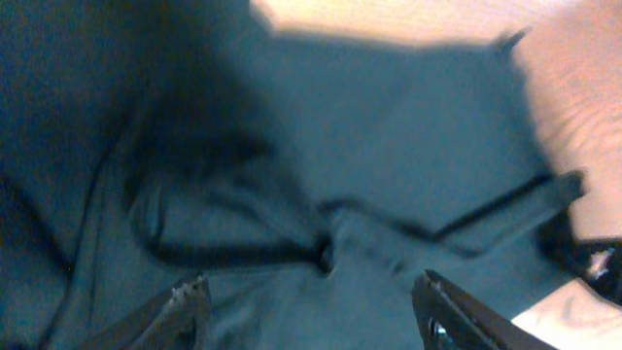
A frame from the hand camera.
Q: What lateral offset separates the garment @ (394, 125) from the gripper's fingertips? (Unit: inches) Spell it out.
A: three inches to the right
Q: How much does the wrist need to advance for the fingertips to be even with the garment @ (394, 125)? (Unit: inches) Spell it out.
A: eight inches
